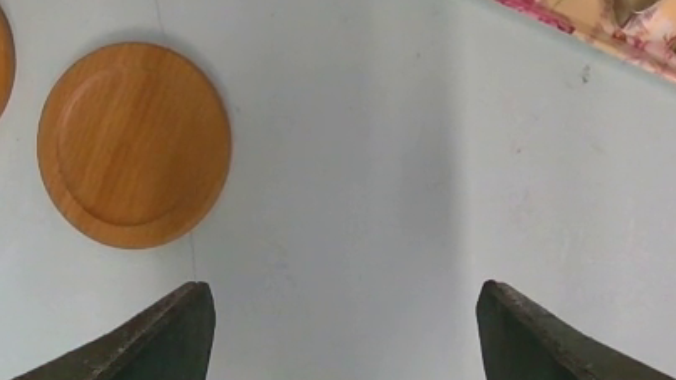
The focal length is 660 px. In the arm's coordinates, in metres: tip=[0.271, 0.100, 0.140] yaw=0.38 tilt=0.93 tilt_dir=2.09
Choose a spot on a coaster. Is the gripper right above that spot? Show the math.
Coaster: pixel (134, 144)
Where the gripper would land: (402, 273)
Gap right in the picture ≈ -0.115 m
Gap up in the picture ≈ 0.055 m
Picture right, in the arm's axes = (cos(yaw), sin(yaw)) = (cos(0.38), sin(0.38)) = (0.929, 0.371)
Picture up, in the arm's axes = (-sin(yaw), cos(yaw)) = (-0.371, 0.929)
Move = gap right × picture right + gap up × picture up = -0.115 × (0.929, 0.371) + 0.055 × (-0.371, 0.929) = (-0.127, 0.008) m
Target = tip + move = (0.271, 0.100) + (-0.127, 0.008) = (0.144, 0.108) m
Distance to move = √((-0.127)² + 0.008²) = 0.127 m
Lined up (within 0.02 m)? 0.127 ≥ 0.02, so no
